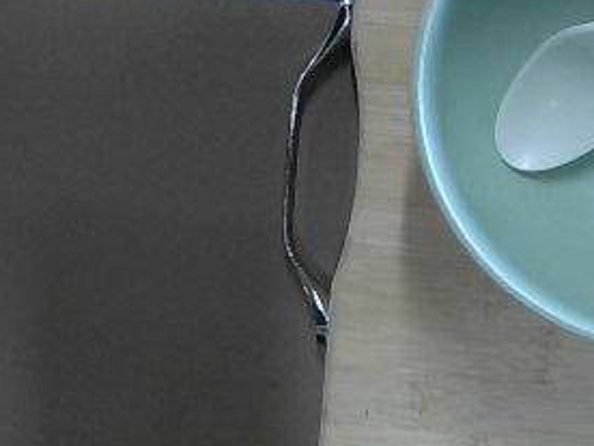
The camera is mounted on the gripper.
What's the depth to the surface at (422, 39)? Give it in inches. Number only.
9.9

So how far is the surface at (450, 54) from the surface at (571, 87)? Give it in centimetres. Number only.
4.1

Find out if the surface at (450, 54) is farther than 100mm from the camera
yes

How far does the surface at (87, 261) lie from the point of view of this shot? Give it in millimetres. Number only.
353

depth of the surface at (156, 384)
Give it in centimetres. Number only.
35.4

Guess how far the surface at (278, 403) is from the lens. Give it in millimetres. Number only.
350

